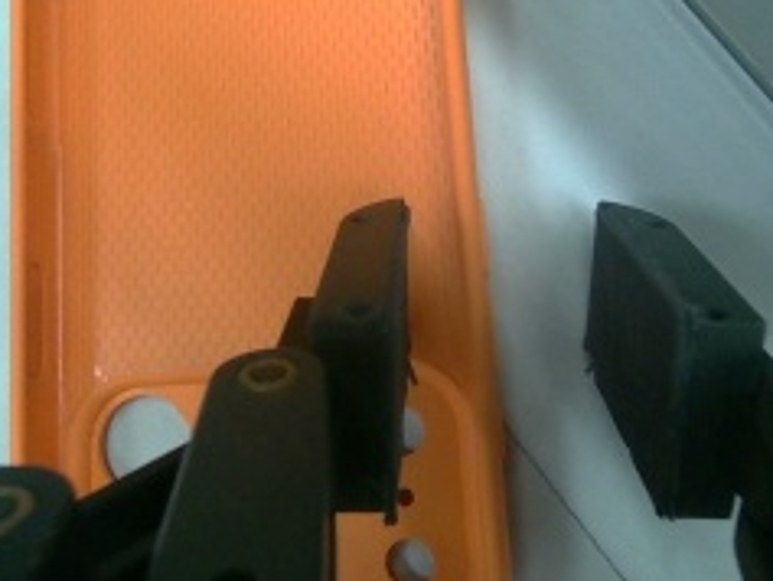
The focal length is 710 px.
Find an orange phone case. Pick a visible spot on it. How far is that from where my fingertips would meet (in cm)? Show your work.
Where the fingertips would meet: at (491, 268), depth ≈ 11.2 cm
Orange phone case: at (236, 63), depth ≈ 12.1 cm
Forward = object depth − fingertip depth = 12.1 − 11.2 = 0.9 cm
Right of the fingertips ≈ -4.3 cm
Down from the fingertips ≈ -3.5 cm
Distance = √(forward² + right² + down²) = √(0.9² + (-4.3)² + (-3.5)²) = 5.6 cm
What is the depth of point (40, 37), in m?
0.124
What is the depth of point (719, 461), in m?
0.073
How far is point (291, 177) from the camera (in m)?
0.118
